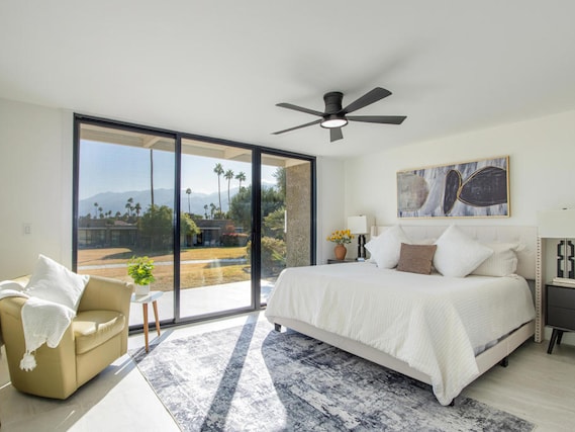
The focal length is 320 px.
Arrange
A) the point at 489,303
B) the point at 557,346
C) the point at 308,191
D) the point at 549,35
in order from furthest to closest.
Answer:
the point at 308,191
the point at 557,346
the point at 489,303
the point at 549,35

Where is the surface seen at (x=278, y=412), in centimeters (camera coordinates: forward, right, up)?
(216, -6, -131)

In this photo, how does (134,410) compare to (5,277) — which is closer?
(134,410)

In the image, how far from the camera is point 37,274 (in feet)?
8.39

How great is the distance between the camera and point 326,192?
18.5 feet

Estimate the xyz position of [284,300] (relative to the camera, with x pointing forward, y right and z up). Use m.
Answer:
(3.58, -0.04, -0.94)

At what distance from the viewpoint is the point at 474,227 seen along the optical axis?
162 inches

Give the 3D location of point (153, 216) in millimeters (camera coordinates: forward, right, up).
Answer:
(3916, -1645, 0)

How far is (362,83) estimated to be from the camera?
271 cm

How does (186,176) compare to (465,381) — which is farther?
(186,176)

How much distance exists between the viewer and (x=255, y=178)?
4.78 metres

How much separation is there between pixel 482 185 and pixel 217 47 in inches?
140

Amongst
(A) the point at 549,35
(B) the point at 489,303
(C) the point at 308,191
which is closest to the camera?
(A) the point at 549,35

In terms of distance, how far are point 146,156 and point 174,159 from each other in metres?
0.34

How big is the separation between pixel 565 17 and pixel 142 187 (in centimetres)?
397

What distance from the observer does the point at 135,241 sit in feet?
12.5

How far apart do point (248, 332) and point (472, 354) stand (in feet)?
7.66

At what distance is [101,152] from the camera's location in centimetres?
363

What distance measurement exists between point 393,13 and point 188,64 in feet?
4.78

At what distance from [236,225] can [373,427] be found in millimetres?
3123

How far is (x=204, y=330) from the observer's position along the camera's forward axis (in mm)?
3798

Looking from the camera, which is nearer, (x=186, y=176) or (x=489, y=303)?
(x=489, y=303)

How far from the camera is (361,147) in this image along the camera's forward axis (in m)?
4.94
